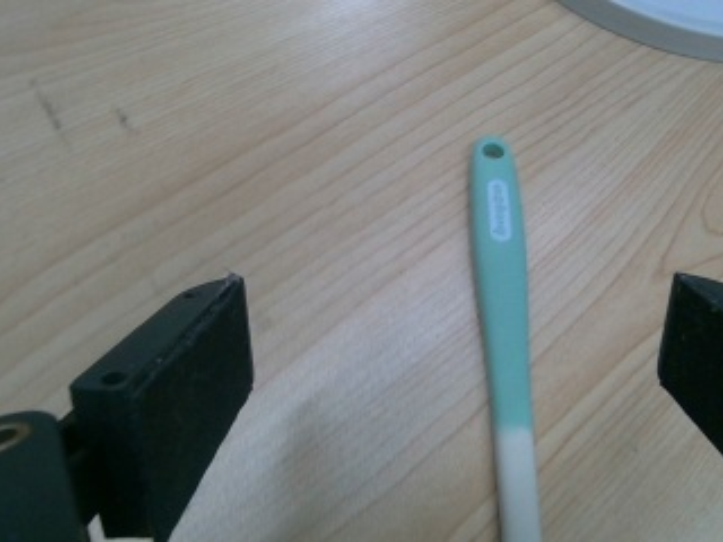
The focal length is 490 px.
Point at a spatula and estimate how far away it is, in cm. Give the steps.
Pixel: (504, 294)
Edge pixels: (481, 342), (526, 338)
Size in the image = sqrt((526 - 481)^2 + (342 - 338)^2) = 45 px
Physical size: about 1.4 cm
Distance = focal length * physical size / size in the image = 490 * 1.4 / 45 = 15.2 cm
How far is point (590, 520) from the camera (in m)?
0.134
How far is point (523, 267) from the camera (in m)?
0.160
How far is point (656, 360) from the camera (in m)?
0.155
